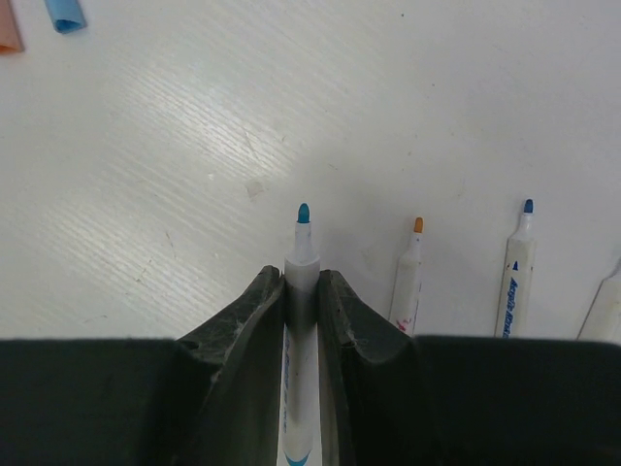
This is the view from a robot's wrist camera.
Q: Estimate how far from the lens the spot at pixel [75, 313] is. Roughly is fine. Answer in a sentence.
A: It's roughly 19cm from the lens.
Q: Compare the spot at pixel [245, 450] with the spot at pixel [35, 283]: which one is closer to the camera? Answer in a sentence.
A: The spot at pixel [245, 450] sits closer.
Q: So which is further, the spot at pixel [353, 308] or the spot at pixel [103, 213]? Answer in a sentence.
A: The spot at pixel [103, 213] is more distant.
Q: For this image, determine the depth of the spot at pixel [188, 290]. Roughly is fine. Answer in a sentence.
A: The depth is 19cm.
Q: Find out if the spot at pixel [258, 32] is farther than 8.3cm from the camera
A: Yes
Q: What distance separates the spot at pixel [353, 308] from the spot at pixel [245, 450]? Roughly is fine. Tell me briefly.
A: 4cm
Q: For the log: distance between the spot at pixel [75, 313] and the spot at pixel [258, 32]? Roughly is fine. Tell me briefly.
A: Around 16cm.
